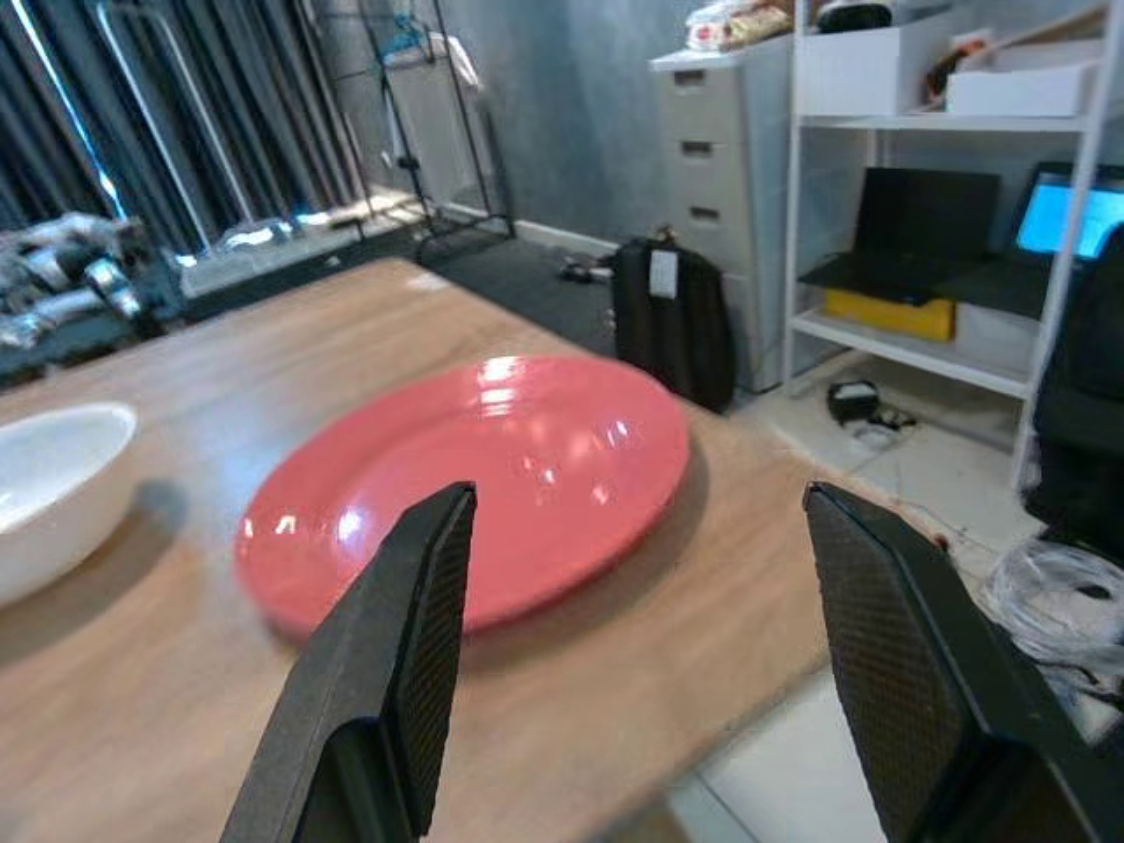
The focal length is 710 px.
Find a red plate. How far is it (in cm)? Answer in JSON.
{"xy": [571, 443], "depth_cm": 33.3}
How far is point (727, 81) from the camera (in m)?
1.225
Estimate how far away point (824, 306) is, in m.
1.394
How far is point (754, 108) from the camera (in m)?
1.239
